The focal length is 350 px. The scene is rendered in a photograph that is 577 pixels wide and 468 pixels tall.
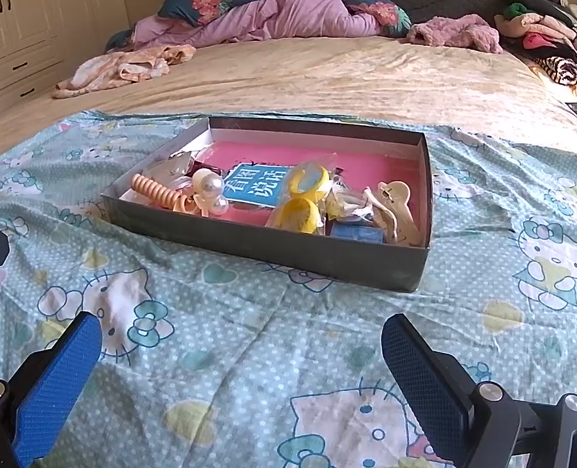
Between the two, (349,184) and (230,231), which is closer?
(230,231)

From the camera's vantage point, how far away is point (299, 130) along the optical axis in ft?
1.452

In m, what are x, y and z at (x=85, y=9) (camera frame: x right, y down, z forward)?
(-1.522, -1.766, 1.956)

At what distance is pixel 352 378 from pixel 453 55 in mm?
1209

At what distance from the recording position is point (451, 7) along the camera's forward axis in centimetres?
148.6

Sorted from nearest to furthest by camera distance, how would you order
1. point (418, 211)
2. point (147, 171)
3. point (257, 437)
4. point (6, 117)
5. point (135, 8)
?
point (257, 437)
point (418, 211)
point (147, 171)
point (6, 117)
point (135, 8)

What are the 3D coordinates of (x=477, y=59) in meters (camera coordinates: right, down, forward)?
(0.700, -0.604, 1.001)

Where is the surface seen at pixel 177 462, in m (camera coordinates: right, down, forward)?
(-0.059, 0.133, 0.163)

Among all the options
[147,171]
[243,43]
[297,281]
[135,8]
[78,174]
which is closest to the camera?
[297,281]

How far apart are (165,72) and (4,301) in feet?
3.145

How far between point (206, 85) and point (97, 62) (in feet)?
1.971

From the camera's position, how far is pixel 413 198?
0.345 metres

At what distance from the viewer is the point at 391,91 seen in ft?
2.185

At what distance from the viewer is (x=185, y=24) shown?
130.6cm

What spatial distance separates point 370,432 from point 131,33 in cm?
165.6

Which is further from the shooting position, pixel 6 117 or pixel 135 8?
pixel 135 8

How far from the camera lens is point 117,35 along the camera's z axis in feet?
4.279

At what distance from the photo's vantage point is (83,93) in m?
0.944

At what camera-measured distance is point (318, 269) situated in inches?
10.60

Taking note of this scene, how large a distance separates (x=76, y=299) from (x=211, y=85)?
660mm

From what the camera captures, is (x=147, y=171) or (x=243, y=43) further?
(x=243, y=43)

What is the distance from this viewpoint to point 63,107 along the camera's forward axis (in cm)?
82.3

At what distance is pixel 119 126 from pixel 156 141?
0.167 m
